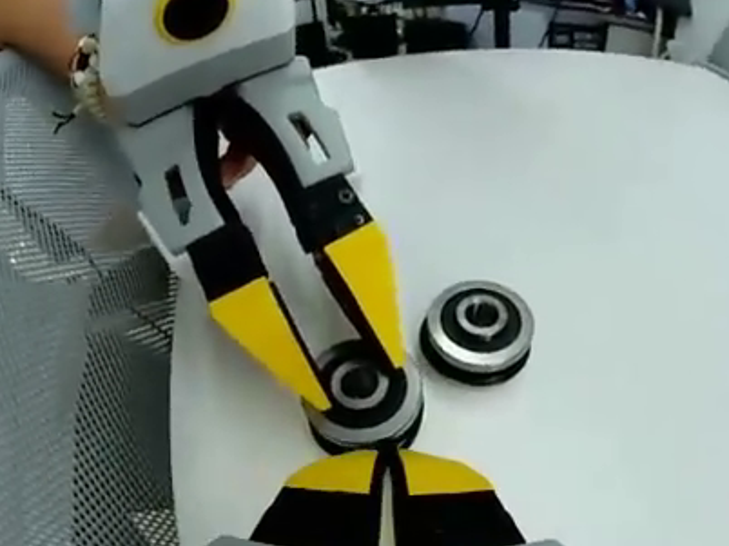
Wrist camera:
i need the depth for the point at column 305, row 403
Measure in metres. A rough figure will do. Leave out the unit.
0.12

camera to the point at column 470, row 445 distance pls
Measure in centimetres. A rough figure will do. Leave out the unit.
12

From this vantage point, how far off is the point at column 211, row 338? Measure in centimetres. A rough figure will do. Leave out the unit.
17

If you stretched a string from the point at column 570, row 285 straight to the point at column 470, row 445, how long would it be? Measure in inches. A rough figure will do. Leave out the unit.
4

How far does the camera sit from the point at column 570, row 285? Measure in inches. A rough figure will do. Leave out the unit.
7

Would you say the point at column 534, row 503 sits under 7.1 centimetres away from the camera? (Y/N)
N

